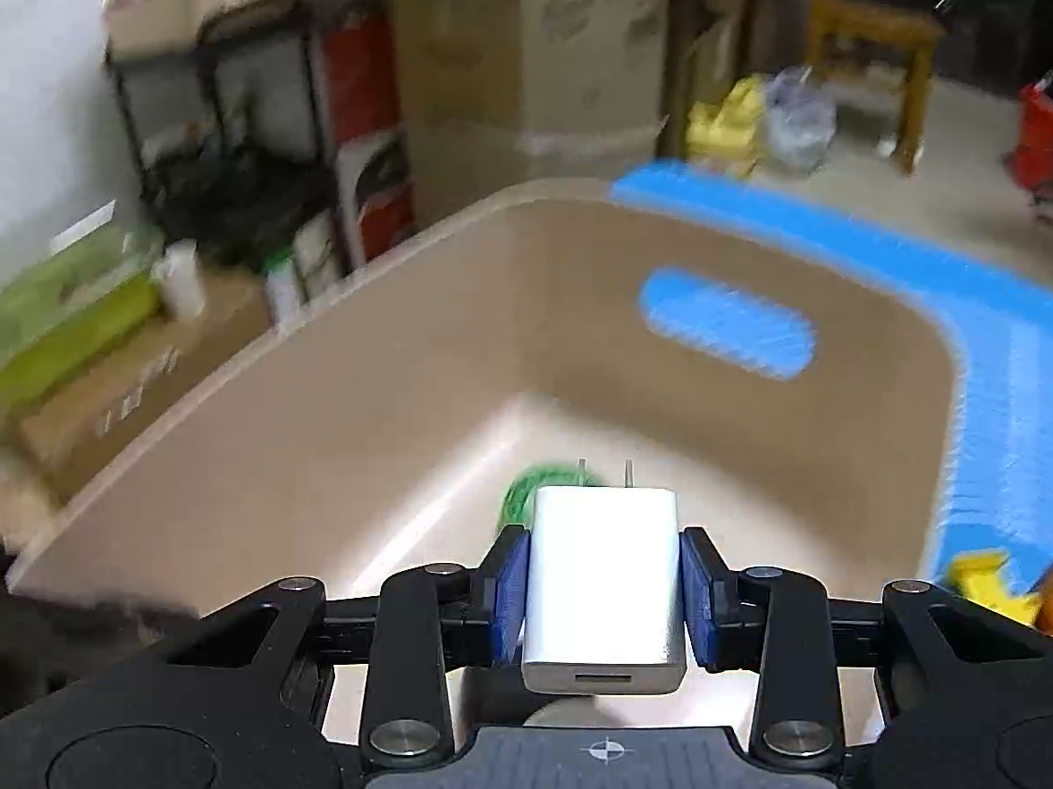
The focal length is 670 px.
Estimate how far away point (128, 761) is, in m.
0.04
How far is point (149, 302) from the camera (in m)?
0.75
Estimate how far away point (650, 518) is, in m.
0.13
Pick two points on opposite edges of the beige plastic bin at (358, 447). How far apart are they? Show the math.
Actual size ≈ 14.9 cm
Edge pixels: (479, 204), (486, 549)
Apparent size = √((486 - 479)² + (549 - 204)²) = 345 px
